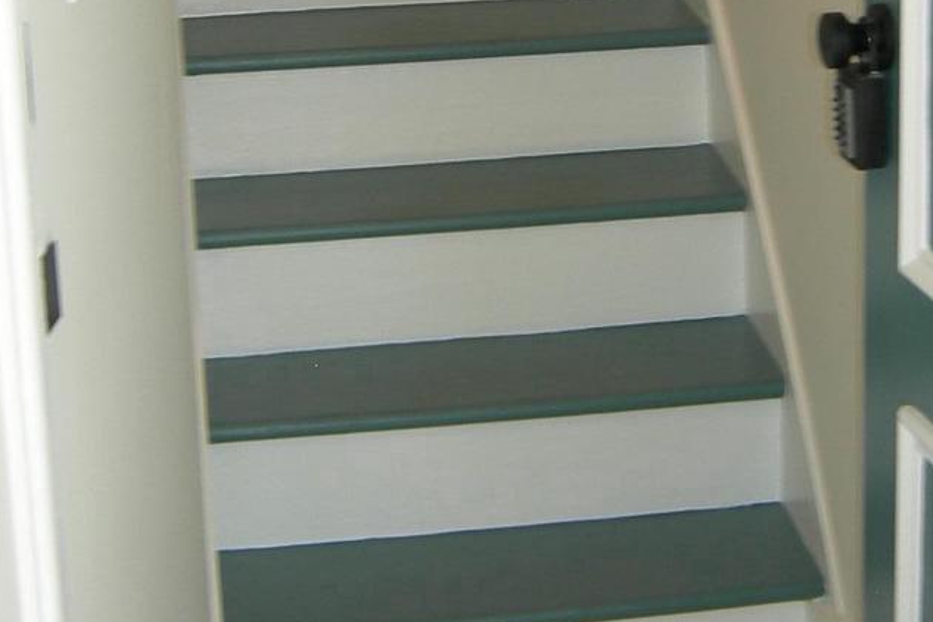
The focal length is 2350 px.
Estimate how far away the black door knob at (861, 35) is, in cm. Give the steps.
Opposite edges: (816, 39), (896, 39)
True size ~ 8.1 cm
Size in pixels = 896 - 816 = 80 px
Depth = focal length * true size / size in pixels = 2350 * 8.1 / 80 = 237.9 cm
